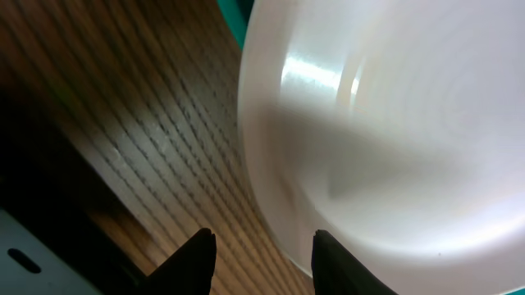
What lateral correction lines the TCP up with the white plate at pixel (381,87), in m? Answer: Right by 0.043 m.
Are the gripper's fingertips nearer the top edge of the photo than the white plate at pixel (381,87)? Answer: No.
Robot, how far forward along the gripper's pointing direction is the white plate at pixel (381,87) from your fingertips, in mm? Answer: Approx. 25 mm.
